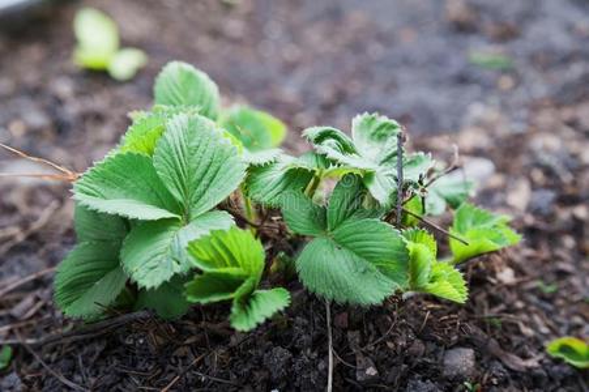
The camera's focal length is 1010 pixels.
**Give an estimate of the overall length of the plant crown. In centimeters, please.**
22.5 cm

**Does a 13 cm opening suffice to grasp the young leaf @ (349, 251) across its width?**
Yes

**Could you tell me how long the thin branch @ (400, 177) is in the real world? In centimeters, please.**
5.1 cm

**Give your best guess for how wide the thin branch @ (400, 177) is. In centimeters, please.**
0.3 cm

